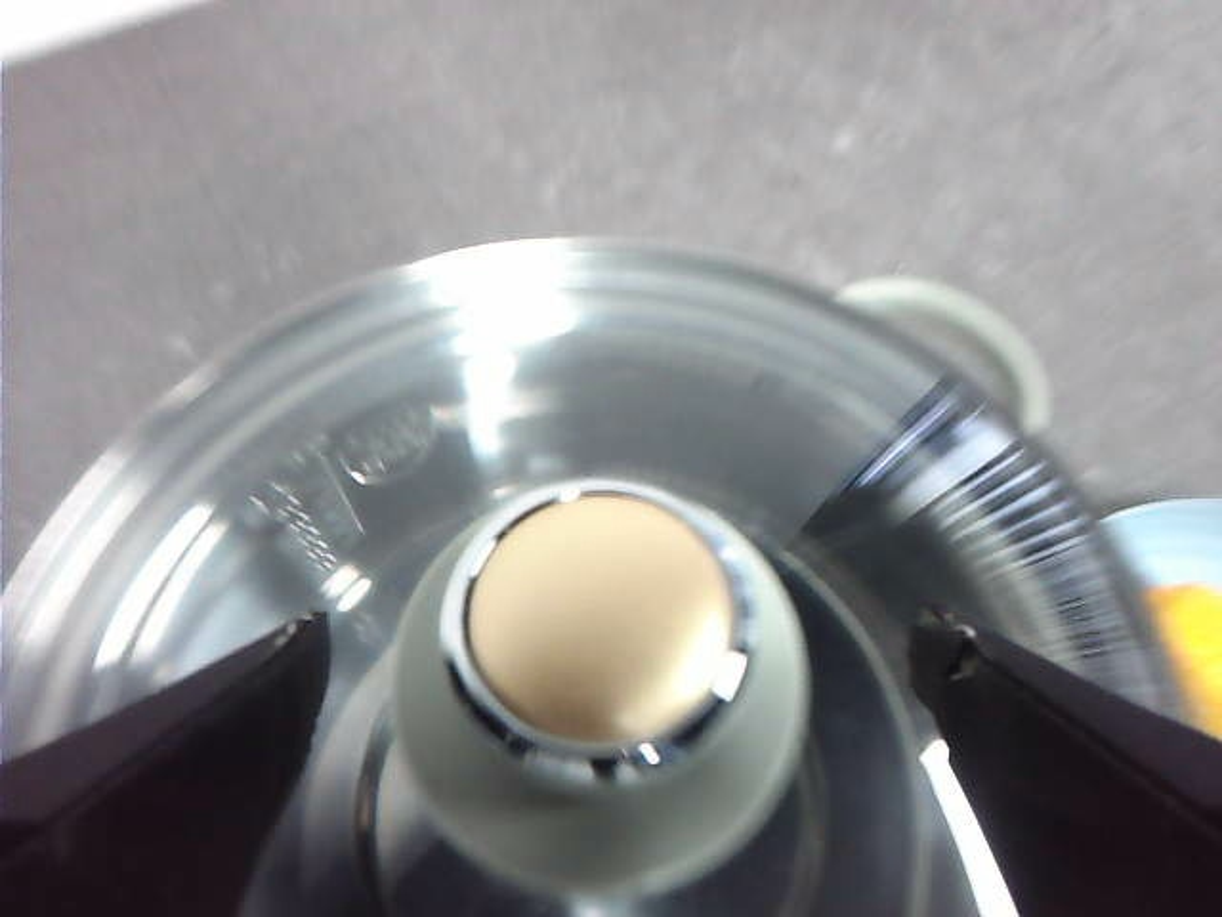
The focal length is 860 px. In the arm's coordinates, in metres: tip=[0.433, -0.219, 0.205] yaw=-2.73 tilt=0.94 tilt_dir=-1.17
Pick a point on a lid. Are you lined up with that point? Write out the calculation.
Lid: pixel (312, 469)
Going straight down, the gripper lands at: (624, 634)
Gap right in the image ≈ -0.077 m
Gap up in the image ≈ 0.066 m
Image right, in the arm's axes = (cos(yaw), sin(yaw)) = (cos(-2.73), sin(-2.73)) = (-0.916, -0.400)
Image up, in the arm's axes = (-sin(yaw), cos(yaw)) = (0.400, -0.916)
Move = gap right * image right + gap up * image up = -0.077 * (-0.916, -0.400) + 0.066 * (0.400, -0.916) = (0.097, -0.030) m
Target = tip + move = (0.433, -0.219) + (0.097, -0.030) = (0.530, -0.249) m
Distance to move = sqrt(0.097^2 + (-0.030)^2) = 0.102 m
Lined up (within 0.02 m)? 0.102 >= 0.02, so no
